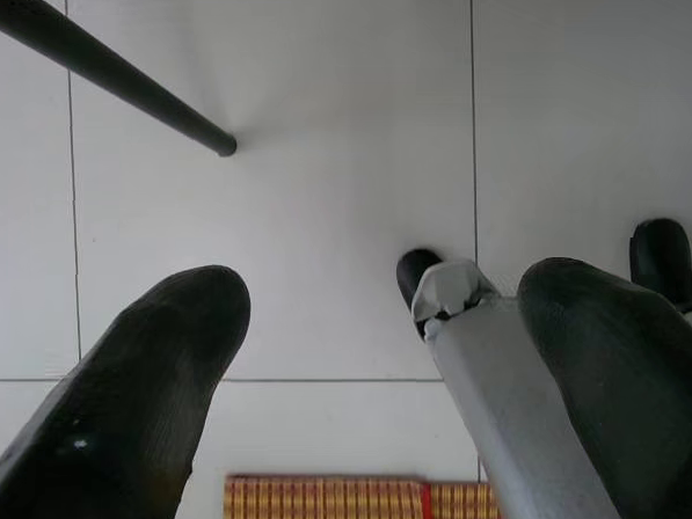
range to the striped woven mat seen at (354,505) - 64cm.
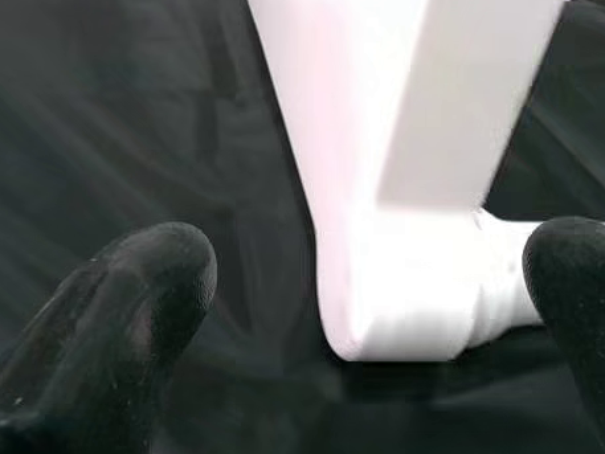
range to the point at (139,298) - 7cm.
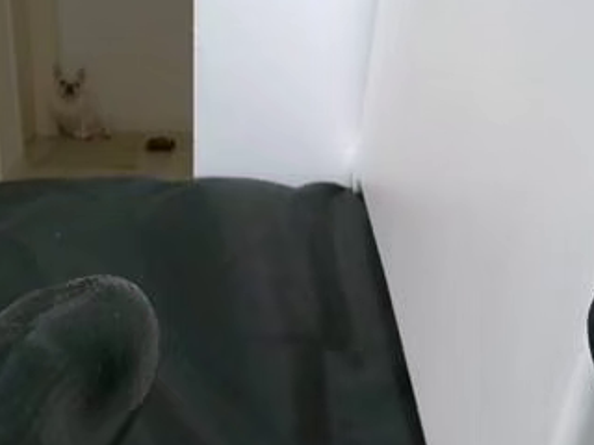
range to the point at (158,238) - 46cm.
